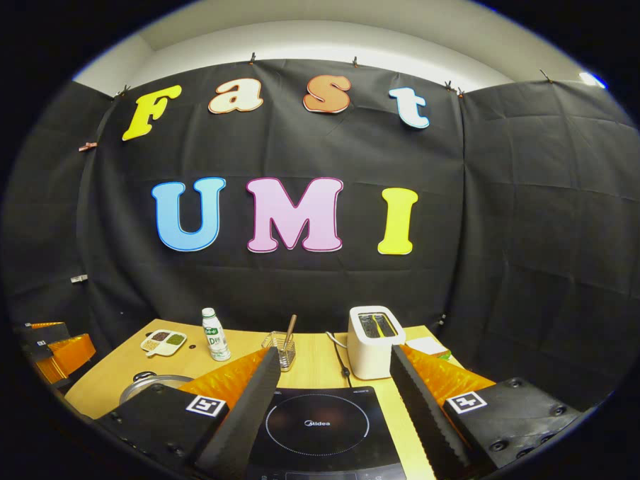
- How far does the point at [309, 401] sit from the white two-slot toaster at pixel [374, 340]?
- 0.230 meters
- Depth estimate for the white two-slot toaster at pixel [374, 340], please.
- 0.491 meters
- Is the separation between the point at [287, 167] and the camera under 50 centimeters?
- No
